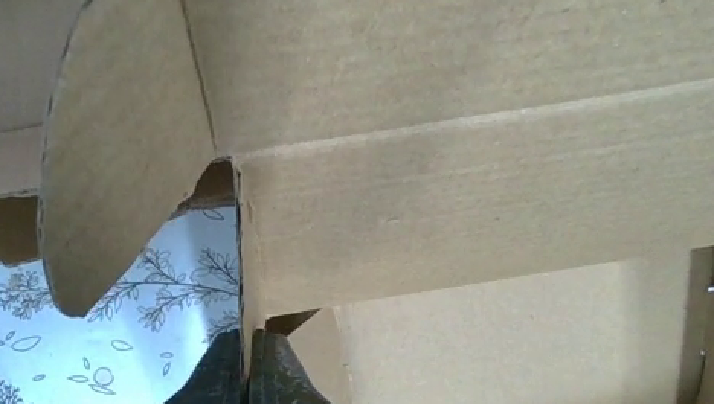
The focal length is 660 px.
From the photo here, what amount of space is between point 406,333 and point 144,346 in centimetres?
10.2

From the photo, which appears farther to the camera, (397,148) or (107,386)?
(107,386)

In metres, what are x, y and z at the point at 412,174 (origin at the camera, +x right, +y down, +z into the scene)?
(0.011, -0.005, 0.136)

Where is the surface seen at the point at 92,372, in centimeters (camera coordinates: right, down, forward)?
(-10.3, 6.6, 23.9)

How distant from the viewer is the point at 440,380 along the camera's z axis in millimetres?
257

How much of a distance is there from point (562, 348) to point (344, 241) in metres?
0.145

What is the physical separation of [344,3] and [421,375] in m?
0.186

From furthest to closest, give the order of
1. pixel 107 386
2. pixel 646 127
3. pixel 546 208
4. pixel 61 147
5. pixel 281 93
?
pixel 107 386 > pixel 546 208 > pixel 646 127 > pixel 281 93 > pixel 61 147

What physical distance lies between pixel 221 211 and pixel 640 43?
0.173 metres

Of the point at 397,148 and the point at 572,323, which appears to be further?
the point at 572,323

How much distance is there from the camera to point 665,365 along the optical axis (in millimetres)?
274

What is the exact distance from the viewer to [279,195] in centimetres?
13.3

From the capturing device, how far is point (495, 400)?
10.44 inches

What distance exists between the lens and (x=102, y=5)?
0.079m

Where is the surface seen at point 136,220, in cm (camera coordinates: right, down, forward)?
(-3.6, 0.3, 10.4)

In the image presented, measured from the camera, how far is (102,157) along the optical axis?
9.0cm

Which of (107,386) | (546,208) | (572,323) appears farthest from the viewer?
(572,323)

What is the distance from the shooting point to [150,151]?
0.326ft

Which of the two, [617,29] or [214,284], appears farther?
[214,284]

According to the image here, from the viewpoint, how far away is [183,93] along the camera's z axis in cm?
10.1

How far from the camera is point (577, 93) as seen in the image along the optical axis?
0.417 ft

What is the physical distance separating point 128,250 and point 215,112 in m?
0.027

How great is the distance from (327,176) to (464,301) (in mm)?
134
